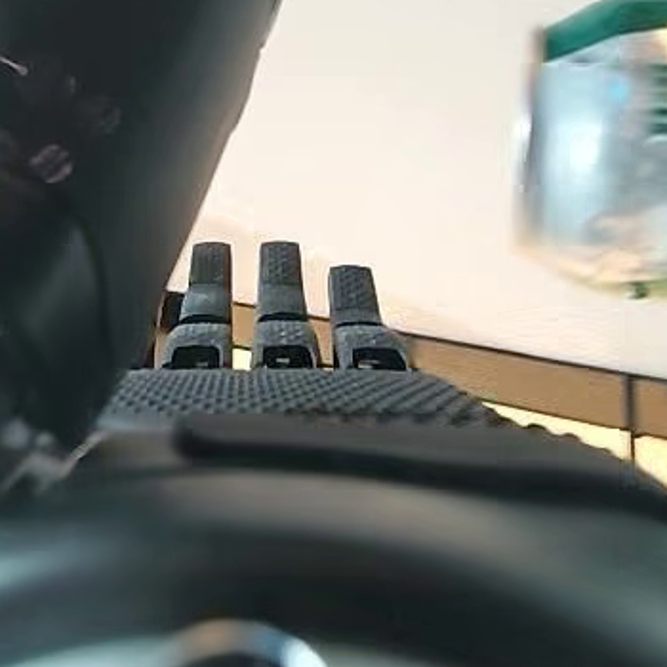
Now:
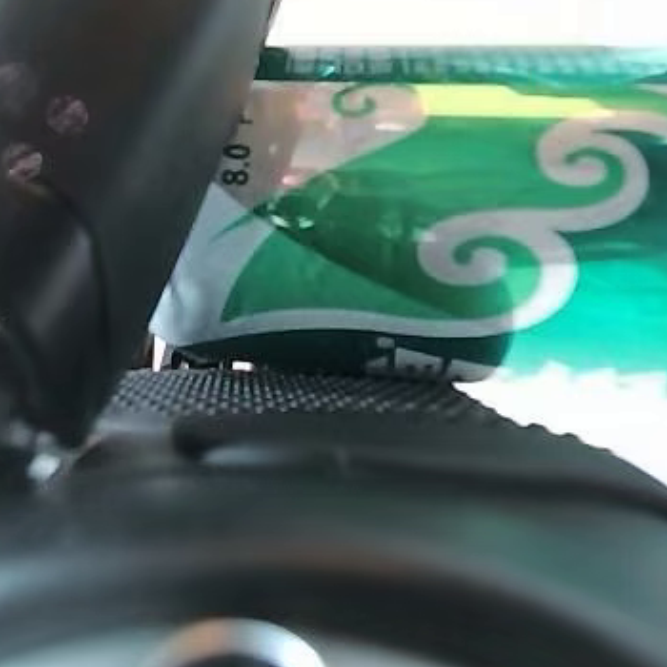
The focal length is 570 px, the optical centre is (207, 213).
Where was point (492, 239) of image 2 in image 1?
out of view
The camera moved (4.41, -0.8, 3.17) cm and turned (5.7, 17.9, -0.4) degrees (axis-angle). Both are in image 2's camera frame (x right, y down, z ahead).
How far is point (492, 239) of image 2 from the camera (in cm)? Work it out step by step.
Match in image 1: out of view, so can't triangulate
Depth ≈ 7.9 cm
